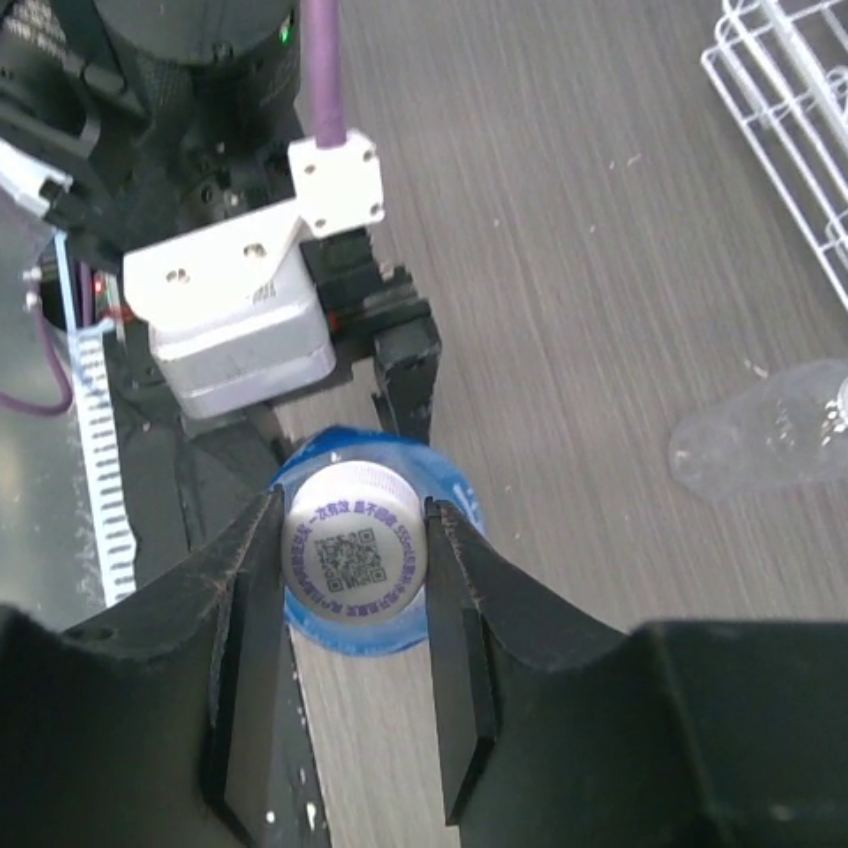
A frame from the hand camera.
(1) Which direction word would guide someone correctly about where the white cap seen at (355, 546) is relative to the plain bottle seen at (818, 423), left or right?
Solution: Left.
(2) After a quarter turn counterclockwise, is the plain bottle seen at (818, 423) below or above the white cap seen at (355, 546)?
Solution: Above.
